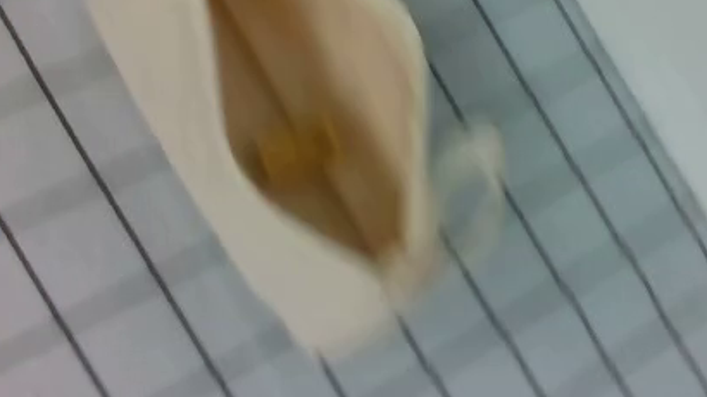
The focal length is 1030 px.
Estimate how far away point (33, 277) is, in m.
0.41
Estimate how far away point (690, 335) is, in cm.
52.9
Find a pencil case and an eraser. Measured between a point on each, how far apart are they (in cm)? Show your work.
Pencil case: at (185, 78), depth ≈ 38.5 cm
Eraser: at (294, 157), depth ≈ 44.7 cm
Difference across the image ≈ 4.1 cm
Depth difference = 44.7 - 38.5 = 6.2 cm
Total distance = √(difference across the image² + depth difference²) = √(4.1² + 6.2²) = 7.4 cm
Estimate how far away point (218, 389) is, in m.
0.43
